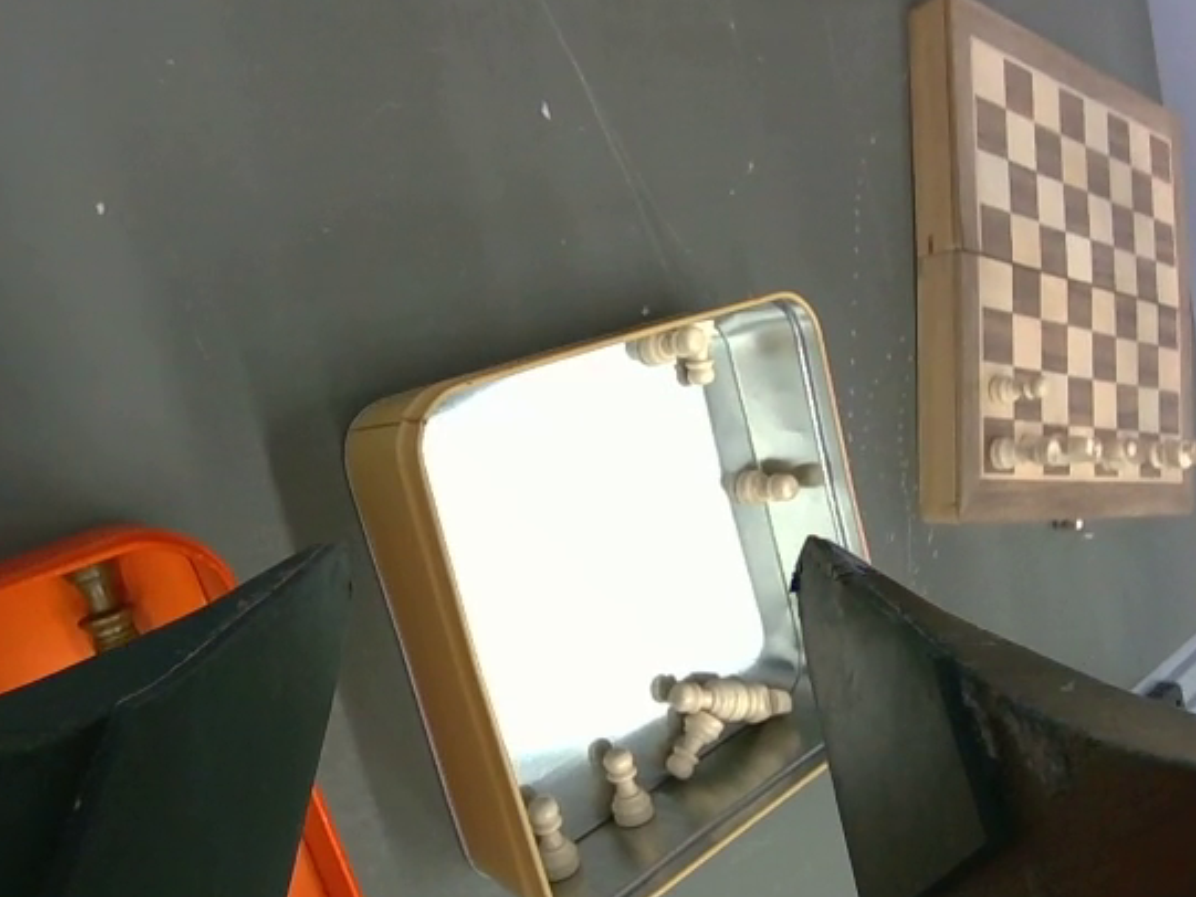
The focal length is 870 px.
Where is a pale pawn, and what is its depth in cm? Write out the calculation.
Position in the image: (633, 807)
Endpoints: (607, 752), (640, 825)
Apparent span = √((640 - 607)² + (825 - 752)²) = 80 px
Actual span ≈ 3.0 cm
Depth = focal length · actual span / apparent span = 870 · 3.0 / 80 = 32.6 cm
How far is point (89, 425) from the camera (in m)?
0.25
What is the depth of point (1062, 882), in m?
0.07
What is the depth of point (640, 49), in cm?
36.7
